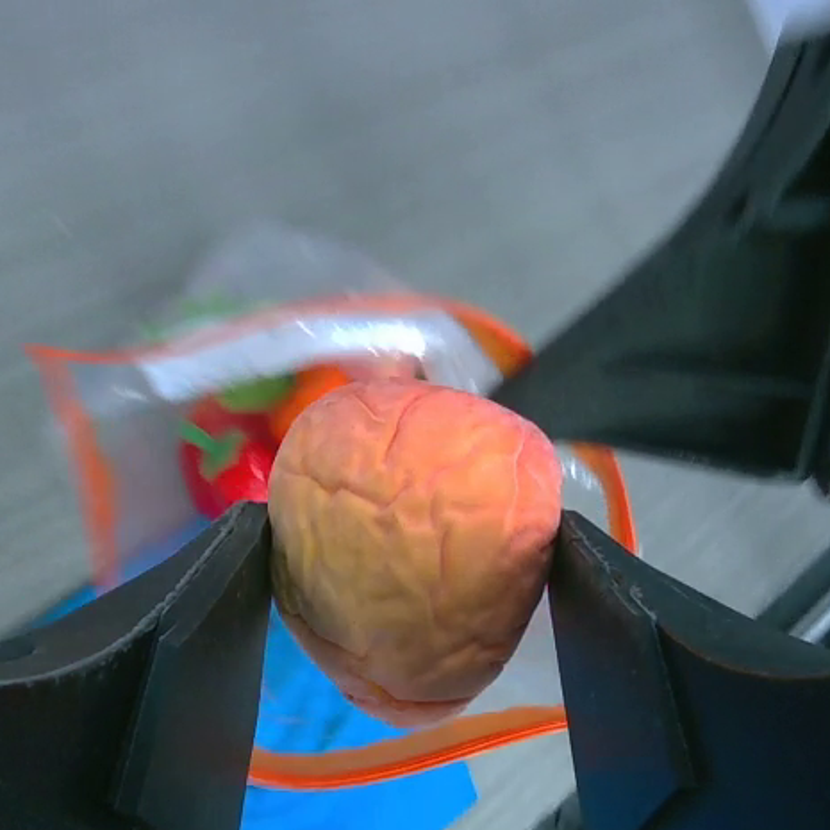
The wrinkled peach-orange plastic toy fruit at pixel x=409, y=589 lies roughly 3.2 cm from the fingertips.
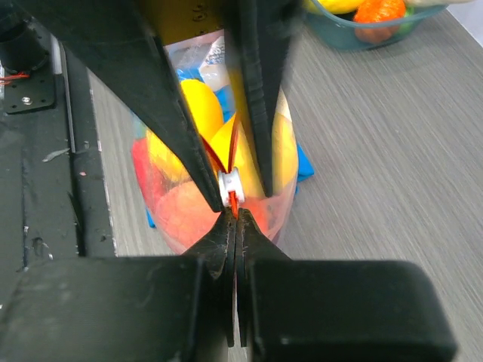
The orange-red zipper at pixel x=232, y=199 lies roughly 1.7 cm from the fingertips.
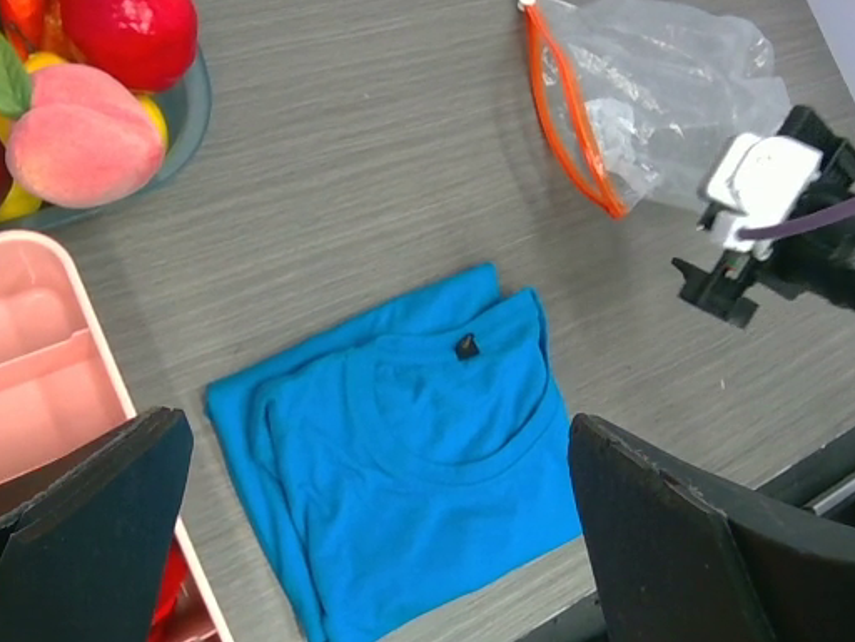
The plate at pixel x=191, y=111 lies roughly 32.4 cm from the fingertips.
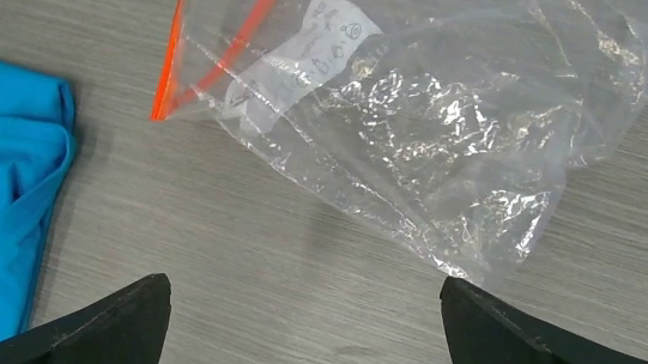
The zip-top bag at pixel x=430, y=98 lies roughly 21.0 cm from the fingertips.
